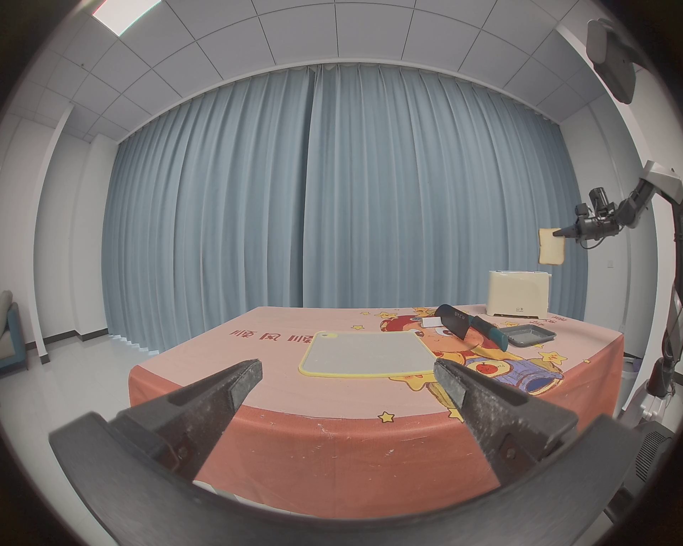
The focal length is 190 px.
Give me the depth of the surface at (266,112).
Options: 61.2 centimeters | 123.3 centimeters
123.3 centimeters

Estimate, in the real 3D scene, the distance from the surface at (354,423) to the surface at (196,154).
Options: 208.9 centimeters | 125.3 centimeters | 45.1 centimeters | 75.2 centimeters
208.9 centimeters

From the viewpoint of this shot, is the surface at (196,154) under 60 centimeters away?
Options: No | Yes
No

